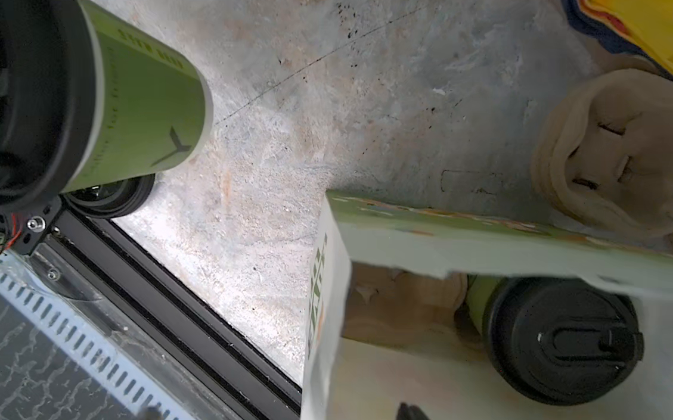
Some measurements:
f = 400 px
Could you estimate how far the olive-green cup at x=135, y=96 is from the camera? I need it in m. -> About 0.15 m
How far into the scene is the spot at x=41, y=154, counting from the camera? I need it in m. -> About 0.12 m
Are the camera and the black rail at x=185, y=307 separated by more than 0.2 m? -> Yes
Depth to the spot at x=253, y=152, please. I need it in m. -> About 0.38 m
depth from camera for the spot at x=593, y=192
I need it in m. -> About 0.38 m
